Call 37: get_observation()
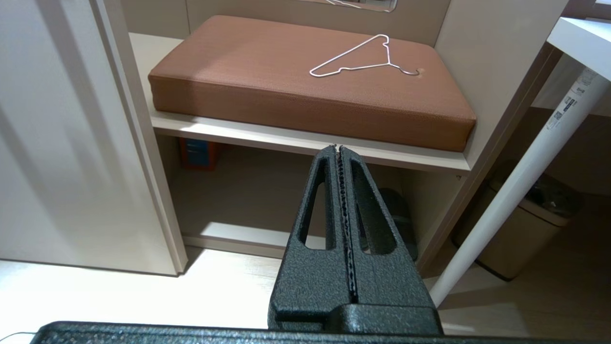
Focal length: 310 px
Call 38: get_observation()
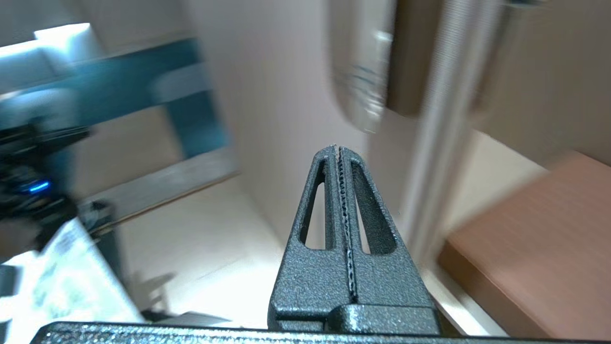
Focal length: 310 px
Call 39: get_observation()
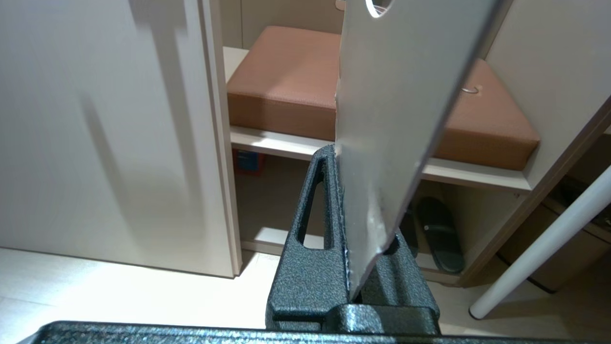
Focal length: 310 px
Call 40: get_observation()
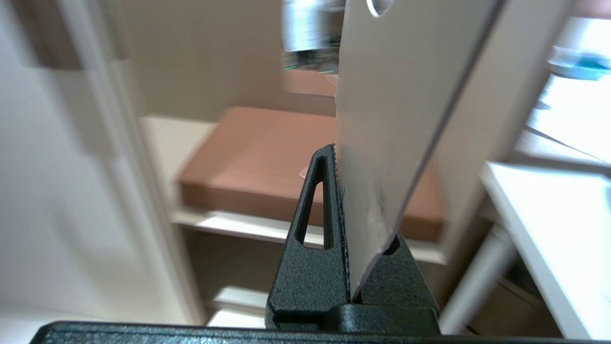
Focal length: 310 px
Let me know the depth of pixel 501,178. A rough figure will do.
20 in.
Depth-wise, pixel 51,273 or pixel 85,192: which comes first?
Pixel 85,192.
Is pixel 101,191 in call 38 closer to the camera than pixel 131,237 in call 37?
No.
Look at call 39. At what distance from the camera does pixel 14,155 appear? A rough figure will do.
25 in.
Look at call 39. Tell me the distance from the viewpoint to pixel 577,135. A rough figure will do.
22 in.
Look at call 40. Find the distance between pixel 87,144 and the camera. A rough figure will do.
22 in.
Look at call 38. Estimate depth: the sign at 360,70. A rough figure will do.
10 in.
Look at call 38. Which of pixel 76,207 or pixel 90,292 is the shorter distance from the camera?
Pixel 90,292.
